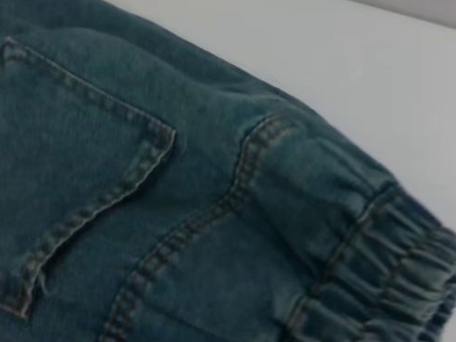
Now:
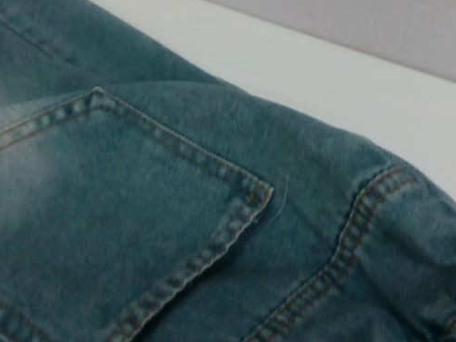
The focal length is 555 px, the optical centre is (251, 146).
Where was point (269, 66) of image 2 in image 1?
[181, 8]
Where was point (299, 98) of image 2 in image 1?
[209, 38]
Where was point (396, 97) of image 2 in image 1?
[299, 30]
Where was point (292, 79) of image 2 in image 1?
[203, 19]
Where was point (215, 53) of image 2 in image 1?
out of view
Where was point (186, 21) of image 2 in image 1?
out of view
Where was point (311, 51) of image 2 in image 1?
out of view
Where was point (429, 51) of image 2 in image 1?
out of view
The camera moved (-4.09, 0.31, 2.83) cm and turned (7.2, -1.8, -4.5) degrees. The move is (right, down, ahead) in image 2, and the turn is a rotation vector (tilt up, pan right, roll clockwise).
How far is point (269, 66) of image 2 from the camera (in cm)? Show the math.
Match in image 1: (181, 8)
Lens distortion: small
With the camera's turn undone = (181, 8) rotated by (-7.2, 1.8, 4.5) degrees = (208, 76)
Shift in x = 208 − 269 = -61 px
Pixels from centre = 208 − 251 = -43 px
Depth = (focal length × move right − pixels from centre × move ahead) ÷ shift = (555 × (-4.09) − (-43) × 2.83) ÷ (-61) = (-2269.95 − (-121.69)) ÷ (-61) = -2148.26 ÷ (-61) = 35.2 cm
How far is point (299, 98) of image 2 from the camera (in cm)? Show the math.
Match in image 1: (209, 38)
Lens distortion: small
With the camera's turn undone = (209, 38) rotated by (-7.2, 1.8, 4.5) degrees = (233, 107)
Shift in x = 233 − 299 = -66 px
Pixels from centre = 233 − 251 = -18 px
Depth = (focal length × move right − pixels from centre × move ahead) ÷ shift = (555 × (-4.09) − (-18) × 2.83) ÷ (-66) = (-2269.95 − (-50.94)) ÷ (-66) = -2219.01 ÷ (-66) = 33.6 cm
